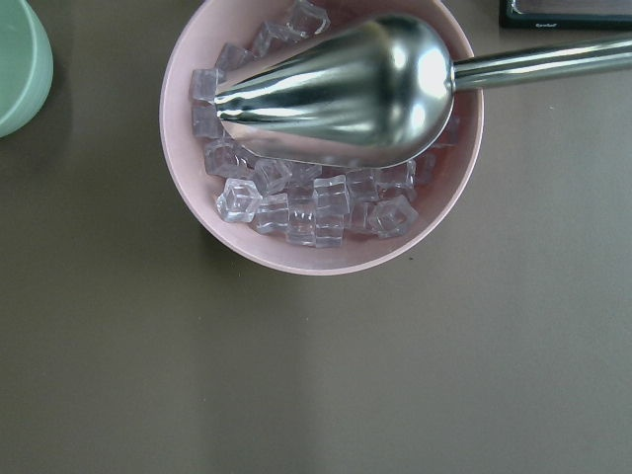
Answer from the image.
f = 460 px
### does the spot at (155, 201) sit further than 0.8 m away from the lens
nope

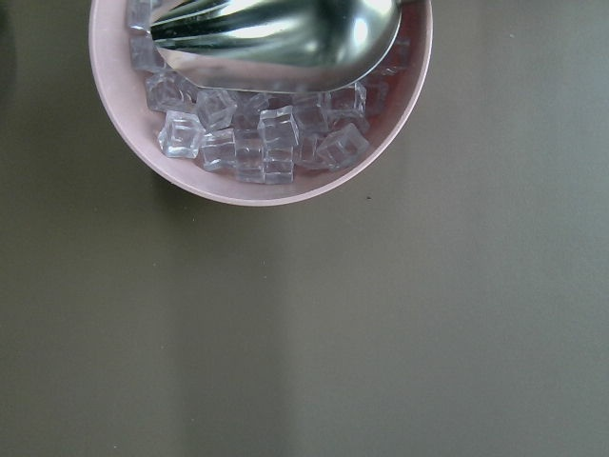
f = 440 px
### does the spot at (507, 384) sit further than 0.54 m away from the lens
nope

